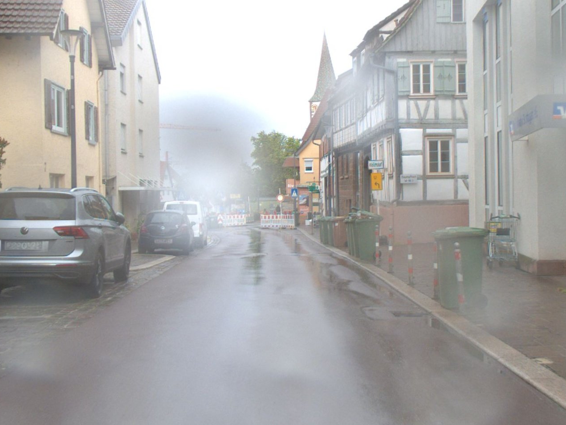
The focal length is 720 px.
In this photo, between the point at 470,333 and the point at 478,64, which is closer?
the point at 470,333

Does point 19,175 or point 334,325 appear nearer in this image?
point 334,325

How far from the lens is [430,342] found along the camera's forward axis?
364 inches

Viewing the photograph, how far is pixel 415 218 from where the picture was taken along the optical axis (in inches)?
1024

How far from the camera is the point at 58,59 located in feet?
80.2

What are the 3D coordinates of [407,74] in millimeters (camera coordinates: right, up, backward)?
(4506, 4766, -25862)

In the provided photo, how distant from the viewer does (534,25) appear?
13694 millimetres

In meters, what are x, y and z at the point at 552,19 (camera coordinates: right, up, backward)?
(5.06, 3.45, -13.34)

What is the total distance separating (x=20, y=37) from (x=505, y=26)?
46.1ft

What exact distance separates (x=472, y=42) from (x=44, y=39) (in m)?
13.3

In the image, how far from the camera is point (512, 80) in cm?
1678

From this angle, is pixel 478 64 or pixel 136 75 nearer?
pixel 478 64

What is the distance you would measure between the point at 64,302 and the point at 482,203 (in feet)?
43.4

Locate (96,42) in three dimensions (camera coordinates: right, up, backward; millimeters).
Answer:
(-7819, 6797, -30144)

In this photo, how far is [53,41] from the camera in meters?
23.9

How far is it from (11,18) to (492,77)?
14532 millimetres

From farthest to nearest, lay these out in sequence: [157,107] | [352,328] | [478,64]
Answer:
[157,107], [478,64], [352,328]

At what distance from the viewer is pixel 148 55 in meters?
41.6

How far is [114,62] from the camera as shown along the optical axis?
3069 centimetres

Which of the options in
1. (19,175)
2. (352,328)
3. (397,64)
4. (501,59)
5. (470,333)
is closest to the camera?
(352,328)

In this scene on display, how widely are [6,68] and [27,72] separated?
65cm

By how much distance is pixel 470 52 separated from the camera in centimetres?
2109

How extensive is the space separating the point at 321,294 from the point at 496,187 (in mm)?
8617
